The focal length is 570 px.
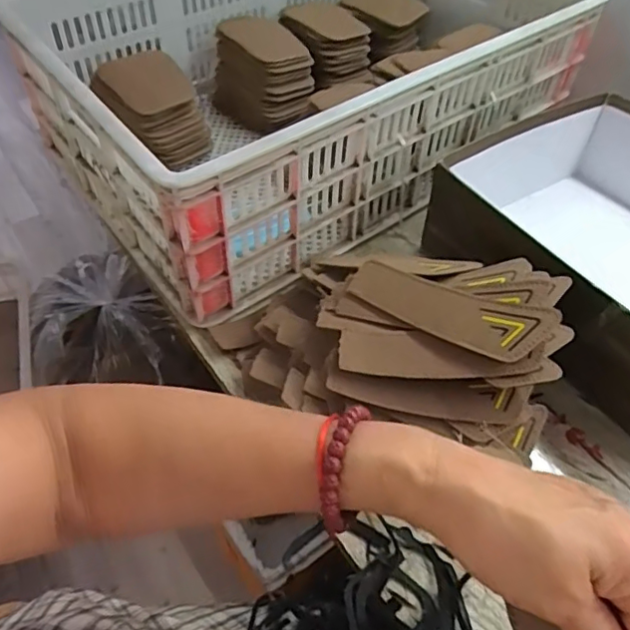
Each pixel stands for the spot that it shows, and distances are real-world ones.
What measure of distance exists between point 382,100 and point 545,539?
1.331ft

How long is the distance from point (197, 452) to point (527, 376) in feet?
0.799

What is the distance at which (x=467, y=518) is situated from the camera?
0.804 ft

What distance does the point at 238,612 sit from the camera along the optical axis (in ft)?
1.487

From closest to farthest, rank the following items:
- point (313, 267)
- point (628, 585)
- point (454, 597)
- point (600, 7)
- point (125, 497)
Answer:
point (628, 585), point (125, 497), point (454, 597), point (313, 267), point (600, 7)

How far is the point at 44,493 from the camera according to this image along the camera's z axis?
0.269m

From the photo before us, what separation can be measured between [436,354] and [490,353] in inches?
1.52

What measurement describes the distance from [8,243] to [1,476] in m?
1.458

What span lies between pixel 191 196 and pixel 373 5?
72.5cm

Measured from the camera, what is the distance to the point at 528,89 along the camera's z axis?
0.700 meters

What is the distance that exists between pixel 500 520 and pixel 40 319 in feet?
3.137

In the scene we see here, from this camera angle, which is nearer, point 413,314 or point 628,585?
point 628,585

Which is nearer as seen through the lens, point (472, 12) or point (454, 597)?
point (454, 597)

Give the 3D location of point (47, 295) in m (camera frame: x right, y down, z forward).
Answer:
(-0.484, -0.036, 1.030)

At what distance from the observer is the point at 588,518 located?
0.774 ft

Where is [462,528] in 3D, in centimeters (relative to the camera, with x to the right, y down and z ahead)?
(6.1, 8.8, 24.7)

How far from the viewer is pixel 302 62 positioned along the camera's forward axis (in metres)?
0.746

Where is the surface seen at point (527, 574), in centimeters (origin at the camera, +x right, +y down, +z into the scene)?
(8.3, 10.1, 23.4)

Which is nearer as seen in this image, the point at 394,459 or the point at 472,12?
the point at 394,459

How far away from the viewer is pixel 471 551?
0.807 feet

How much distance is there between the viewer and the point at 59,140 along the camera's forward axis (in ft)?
2.274

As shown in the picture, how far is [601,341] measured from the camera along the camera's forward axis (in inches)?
18.82

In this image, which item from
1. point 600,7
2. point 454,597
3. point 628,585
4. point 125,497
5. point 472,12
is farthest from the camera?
point 472,12
